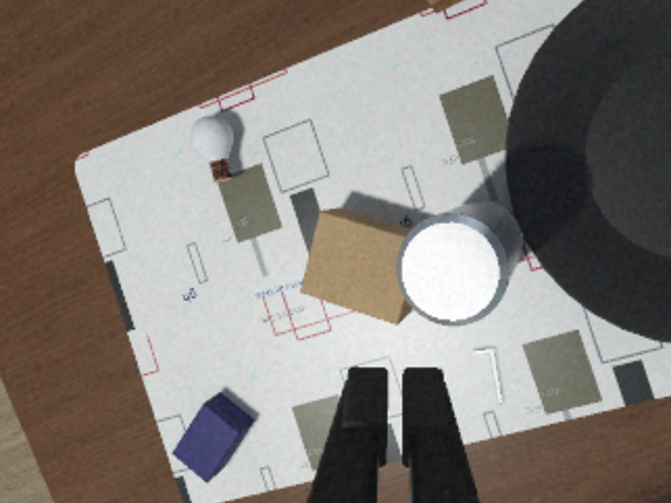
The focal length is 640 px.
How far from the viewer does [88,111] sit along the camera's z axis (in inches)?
19.94

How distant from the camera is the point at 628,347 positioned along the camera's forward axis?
1.294ft

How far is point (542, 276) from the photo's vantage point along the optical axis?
16.01 inches

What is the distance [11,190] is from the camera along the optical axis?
21.20 inches

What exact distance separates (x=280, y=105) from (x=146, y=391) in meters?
0.242

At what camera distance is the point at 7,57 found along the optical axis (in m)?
0.525

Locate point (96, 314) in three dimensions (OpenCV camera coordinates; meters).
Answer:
(-0.183, 0.047, 0.525)

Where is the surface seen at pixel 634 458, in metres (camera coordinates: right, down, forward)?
(0.192, 0.132, 0.402)

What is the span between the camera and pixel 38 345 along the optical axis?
1.795ft

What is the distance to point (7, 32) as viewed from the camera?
52.2 centimetres

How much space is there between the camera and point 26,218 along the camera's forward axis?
537 millimetres
